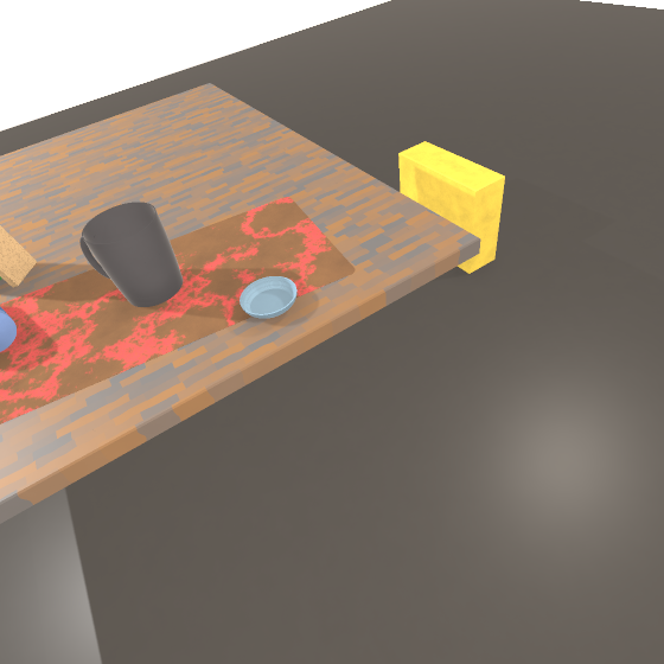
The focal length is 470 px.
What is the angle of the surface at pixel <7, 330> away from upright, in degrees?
around 0°

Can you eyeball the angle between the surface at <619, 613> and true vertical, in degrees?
around 90°

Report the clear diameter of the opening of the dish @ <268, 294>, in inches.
around 2.9 inches

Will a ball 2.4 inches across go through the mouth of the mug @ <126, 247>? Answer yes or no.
yes

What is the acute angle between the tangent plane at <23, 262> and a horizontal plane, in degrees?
around 77°

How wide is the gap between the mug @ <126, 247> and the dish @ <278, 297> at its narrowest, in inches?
around 4.4 inches

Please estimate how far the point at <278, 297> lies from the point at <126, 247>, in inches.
around 8.0 inches

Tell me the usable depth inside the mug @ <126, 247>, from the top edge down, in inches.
around 4.3 inches

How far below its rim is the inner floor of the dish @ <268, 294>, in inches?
around 0.6 inches

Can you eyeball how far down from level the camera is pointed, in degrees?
around 45°

